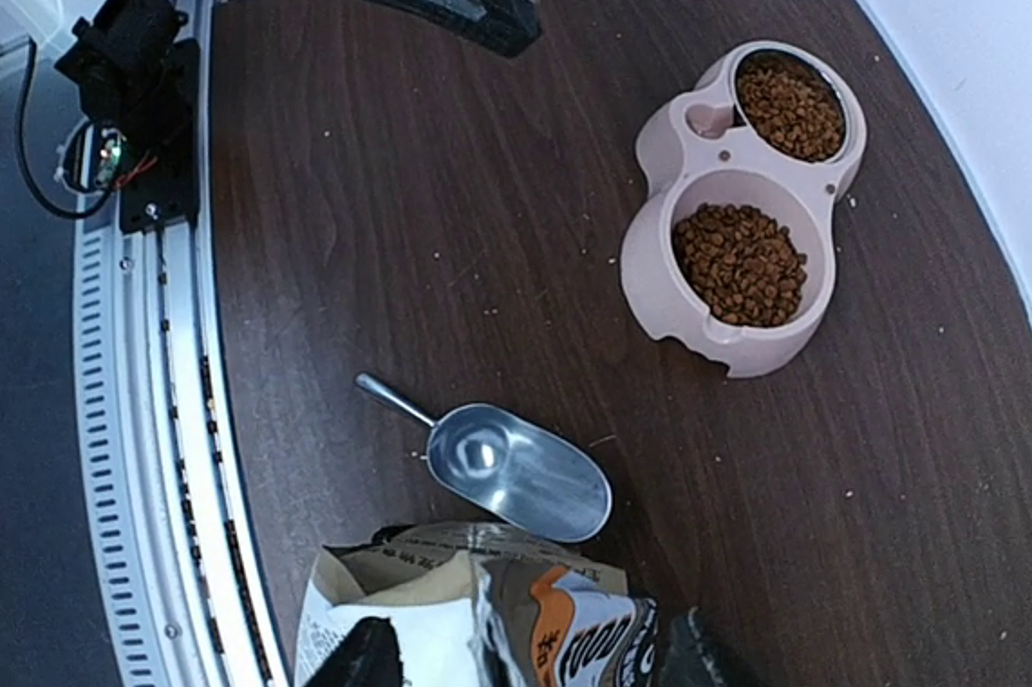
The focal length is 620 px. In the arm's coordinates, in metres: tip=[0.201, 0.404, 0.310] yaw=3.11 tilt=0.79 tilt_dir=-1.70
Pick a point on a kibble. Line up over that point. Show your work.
Kibble: at (740, 263)
Going straight down, the gripper lands at: (516, 619)
Gap right in the image ≈ 0.173 m
Gap up in the image ≈ 0.198 m
Image right, in the arm's axes = (cos(yaw), sin(yaw)) = (cos(3.11), sin(3.11)) = (-1.000, 0.032)
Image up, in the arm's axes = (-sin(yaw), cos(yaw)) = (-0.032, -1.000)
Move = gap right × image right + gap up × image up = 0.173 × (-1.000, 0.032) + 0.198 × (-0.032, -1.000) = (-0.179, -0.192) m
New position = tip + move = (0.201, 0.404) + (-0.179, -0.192) = (0.022, 0.212) m
Distance to move = √((-0.179)² + (-0.192)²) = 0.262 m
Lined up before the move (within 0.02 m)? 0.262 ≥ 0.02, so no
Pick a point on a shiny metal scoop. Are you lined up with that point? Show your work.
Shiny metal scoop: at (496, 458)
Going straight down, the gripper lands at: (516, 619)
Gap right in the image ≈ 0.005 m (measured parallel to the ground, though from here the point appears left of the landing spot)
Gap up in the image ≈ 0.068 m
Image right, in the arm's axes = (cos(yaw), sin(yaw)) = (cos(3.11), sin(3.11)) = (-1.000, 0.032)
Image up, in the arm's axes = (-sin(yaw), cos(yaw)) = (-0.032, -1.000)
Move = gap right × image right + gap up × image up = 0.005 × (-1.000, 0.032) + 0.068 × (-0.032, -1.000) = (-0.007, -0.068) m
New position = tip + move = (0.201, 0.404) + (-0.007, -0.068) = (0.194, 0.336) m
Distance to move = √((-0.007)² + (-0.068)²) = 0.068 m
Lined up (within 0.02 m)? 0.068 ≥ 0.02, so no
